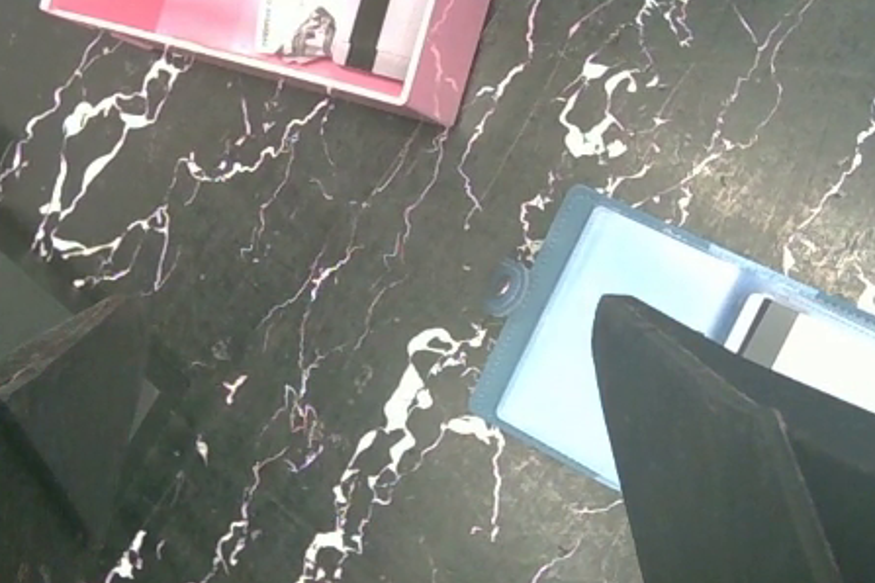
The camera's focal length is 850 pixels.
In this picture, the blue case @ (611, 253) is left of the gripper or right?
Right.

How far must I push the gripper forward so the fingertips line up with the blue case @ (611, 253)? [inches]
Roughly 4.5 inches.

